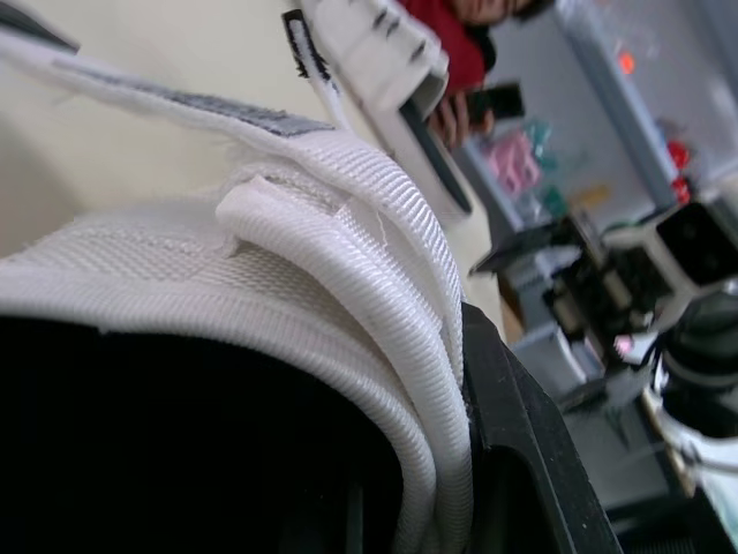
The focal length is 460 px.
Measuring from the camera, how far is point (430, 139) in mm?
431

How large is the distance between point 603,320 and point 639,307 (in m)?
0.020

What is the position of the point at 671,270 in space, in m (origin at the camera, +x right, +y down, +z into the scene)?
(0.161, -0.004, 0.241)

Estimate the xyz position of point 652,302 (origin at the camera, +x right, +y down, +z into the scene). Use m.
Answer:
(0.152, 0.013, 0.243)

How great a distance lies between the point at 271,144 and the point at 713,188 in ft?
0.779

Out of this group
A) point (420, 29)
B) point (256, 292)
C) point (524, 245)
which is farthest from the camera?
point (420, 29)

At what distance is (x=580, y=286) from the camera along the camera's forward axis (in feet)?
0.845

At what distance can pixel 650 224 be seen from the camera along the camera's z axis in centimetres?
24.8

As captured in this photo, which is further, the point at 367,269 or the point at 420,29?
the point at 420,29

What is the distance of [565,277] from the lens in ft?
0.858

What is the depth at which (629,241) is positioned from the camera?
24.8 centimetres

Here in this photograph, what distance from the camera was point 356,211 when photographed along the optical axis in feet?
0.182

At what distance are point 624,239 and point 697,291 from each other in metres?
0.044

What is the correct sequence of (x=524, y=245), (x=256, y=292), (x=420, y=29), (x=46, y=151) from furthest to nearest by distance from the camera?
(x=420, y=29), (x=524, y=245), (x=46, y=151), (x=256, y=292)

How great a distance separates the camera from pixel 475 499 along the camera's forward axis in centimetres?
6.0

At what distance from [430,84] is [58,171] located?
377 mm

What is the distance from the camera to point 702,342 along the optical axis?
30.6 centimetres

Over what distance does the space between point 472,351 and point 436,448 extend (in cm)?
1.9

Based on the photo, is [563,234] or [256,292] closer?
[256,292]

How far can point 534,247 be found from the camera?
23.9cm

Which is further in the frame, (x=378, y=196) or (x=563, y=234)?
(x=563, y=234)

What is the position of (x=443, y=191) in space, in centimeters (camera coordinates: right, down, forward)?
(6.3, -7.5, 39.3)
